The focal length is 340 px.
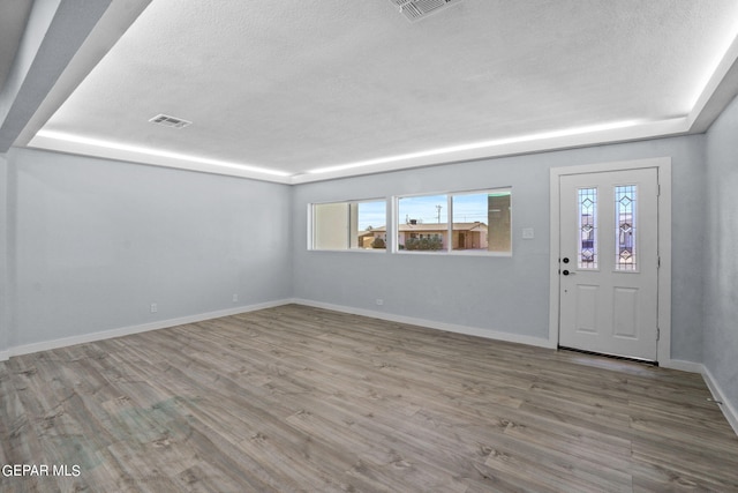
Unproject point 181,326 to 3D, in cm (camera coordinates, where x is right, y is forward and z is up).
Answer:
(-289, 525, -123)

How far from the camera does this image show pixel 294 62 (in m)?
2.39

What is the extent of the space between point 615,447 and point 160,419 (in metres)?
3.18

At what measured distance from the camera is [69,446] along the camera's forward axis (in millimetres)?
2219

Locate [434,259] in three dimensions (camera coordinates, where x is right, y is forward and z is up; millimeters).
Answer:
(989, 5160, -192)

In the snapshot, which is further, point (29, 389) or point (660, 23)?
point (29, 389)

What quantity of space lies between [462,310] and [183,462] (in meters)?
3.75

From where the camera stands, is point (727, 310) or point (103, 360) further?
point (103, 360)

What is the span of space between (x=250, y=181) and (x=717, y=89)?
20.1 ft

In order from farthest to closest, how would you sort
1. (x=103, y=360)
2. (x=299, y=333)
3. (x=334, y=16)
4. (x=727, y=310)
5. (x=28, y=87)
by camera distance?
(x=299, y=333) > (x=103, y=360) > (x=727, y=310) > (x=28, y=87) > (x=334, y=16)

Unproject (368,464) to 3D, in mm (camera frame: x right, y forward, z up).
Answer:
(-3, 2043, -1309)

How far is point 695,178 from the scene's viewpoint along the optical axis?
3.41 metres

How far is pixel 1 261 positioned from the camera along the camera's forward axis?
3791mm

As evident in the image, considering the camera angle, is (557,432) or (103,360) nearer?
(557,432)

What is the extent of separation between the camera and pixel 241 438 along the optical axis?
91.1 inches

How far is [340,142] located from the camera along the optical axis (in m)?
4.48

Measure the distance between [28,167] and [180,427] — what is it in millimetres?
3793

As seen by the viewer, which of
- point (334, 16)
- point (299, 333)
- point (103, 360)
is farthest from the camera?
point (299, 333)

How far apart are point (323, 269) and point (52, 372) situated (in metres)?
4.02

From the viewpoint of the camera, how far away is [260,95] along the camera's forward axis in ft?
9.65

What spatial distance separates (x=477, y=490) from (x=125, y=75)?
3.63m

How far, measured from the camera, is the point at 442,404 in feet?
9.16

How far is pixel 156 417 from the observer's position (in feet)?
8.43
